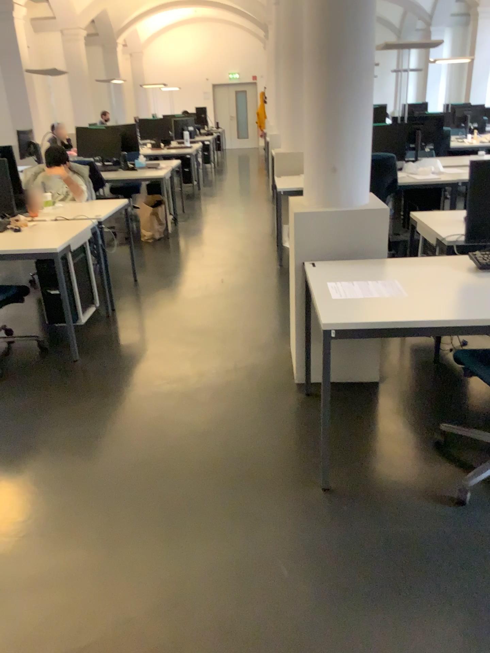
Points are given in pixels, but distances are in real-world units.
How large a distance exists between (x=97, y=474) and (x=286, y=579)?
3.20 feet

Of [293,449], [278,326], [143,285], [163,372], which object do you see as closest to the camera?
[293,449]

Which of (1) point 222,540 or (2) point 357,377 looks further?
(2) point 357,377

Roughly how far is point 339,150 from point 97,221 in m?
1.95

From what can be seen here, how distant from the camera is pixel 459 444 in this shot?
96.1 inches

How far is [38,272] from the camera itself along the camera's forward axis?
11.1 feet

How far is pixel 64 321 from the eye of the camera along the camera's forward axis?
3.37 meters

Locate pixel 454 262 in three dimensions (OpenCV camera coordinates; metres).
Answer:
(0.98, -0.26, 2.51)

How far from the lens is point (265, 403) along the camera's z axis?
2867 millimetres

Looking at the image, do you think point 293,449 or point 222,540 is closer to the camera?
point 222,540

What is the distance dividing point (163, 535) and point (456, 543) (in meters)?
1.05

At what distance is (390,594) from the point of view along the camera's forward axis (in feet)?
5.63

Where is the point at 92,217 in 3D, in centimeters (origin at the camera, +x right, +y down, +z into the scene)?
(-108, -73, 384)

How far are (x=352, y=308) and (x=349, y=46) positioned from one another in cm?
127

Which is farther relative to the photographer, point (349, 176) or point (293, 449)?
point (349, 176)

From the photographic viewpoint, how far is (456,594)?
1.71 metres

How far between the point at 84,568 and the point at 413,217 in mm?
2703

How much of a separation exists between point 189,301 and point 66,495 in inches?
93.2

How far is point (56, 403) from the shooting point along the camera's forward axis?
2957 millimetres

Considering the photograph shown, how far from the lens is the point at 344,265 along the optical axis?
2.55 meters

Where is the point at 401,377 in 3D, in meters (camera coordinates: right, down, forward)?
(0.89, 0.33, 3.08)

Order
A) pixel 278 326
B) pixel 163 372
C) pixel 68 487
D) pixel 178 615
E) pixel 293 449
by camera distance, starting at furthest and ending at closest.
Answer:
pixel 278 326, pixel 163 372, pixel 293 449, pixel 68 487, pixel 178 615

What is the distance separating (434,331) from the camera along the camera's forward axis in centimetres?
191
